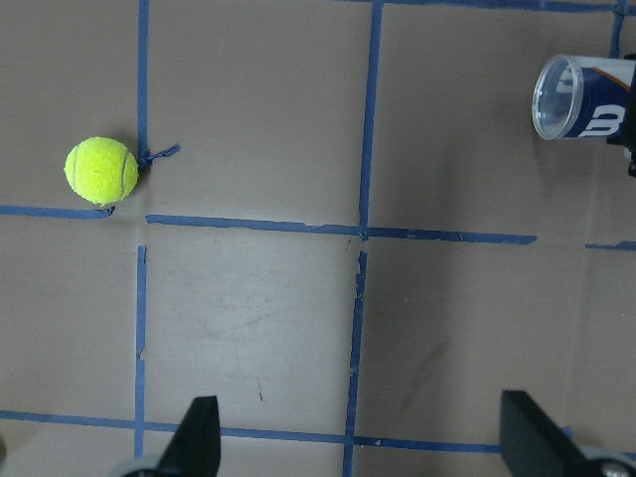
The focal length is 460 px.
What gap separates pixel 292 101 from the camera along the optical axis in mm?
480

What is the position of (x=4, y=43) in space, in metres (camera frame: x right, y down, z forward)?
(-0.334, -0.205, 0.480)

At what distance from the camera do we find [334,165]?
487 mm

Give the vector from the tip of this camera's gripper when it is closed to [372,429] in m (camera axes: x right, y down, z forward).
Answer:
(0.045, 0.160, 0.361)

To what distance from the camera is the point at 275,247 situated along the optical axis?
499 mm

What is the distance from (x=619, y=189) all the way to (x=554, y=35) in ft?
0.571

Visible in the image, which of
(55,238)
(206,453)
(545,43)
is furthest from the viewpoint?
(55,238)

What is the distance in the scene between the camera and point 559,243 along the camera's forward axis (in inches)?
19.33

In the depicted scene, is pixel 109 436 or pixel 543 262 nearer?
pixel 543 262

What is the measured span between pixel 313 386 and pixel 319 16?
396 mm

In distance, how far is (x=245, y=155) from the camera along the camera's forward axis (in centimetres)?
48.8

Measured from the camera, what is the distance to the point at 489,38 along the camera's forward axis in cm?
46.8

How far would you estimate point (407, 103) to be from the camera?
1.567ft

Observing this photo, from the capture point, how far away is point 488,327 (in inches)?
19.84

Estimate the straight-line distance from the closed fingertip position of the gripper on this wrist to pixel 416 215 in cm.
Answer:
35.3

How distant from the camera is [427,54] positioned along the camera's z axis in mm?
471

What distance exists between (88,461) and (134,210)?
303mm

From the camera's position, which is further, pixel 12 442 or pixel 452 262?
pixel 12 442

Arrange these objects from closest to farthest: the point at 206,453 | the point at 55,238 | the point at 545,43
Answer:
the point at 206,453, the point at 545,43, the point at 55,238

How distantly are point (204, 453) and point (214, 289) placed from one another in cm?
38.9

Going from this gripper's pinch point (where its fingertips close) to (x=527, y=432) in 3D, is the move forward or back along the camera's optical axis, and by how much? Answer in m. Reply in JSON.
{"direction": "back", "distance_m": 0.034}

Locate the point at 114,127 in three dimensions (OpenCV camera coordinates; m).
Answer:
(-0.221, -0.117, 0.488)

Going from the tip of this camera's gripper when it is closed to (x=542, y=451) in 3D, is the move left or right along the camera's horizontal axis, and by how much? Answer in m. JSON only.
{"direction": "right", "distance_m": 0.045}

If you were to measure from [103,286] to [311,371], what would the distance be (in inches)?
9.81

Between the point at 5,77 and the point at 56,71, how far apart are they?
0.056 m

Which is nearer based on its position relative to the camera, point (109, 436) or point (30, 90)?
point (30, 90)

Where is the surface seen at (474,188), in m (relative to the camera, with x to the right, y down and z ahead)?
(0.161, -0.052, 0.486)
